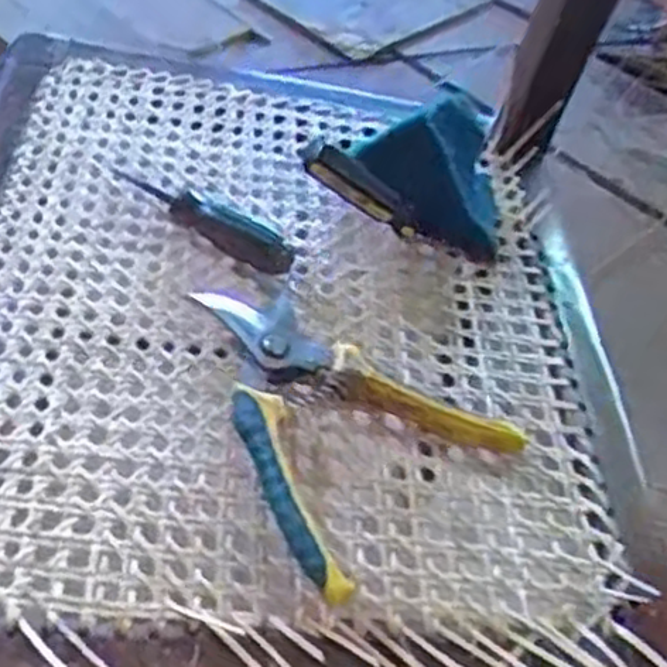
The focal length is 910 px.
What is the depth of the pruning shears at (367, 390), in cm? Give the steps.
Opposite edges: (188, 295), (528, 443)
True size across the view ≈ 19.1 cm
Size in pixels = √((528 - 188)² + (443 - 295)²) = 371 px
Depth = focal length · true size / size in pixels = 910 · 19.1 / 371 = 46.8 cm
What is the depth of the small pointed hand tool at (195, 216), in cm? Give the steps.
Opposite edges: (113, 172), (293, 263)
True size across the view ≈ 12.3 cm
Size in pixels = √((293 - 113)² + (263 - 172)²) = 202 px
Depth = focal length · true size / size in pixels = 910 · 12.3 / 202 = 55.4 cm
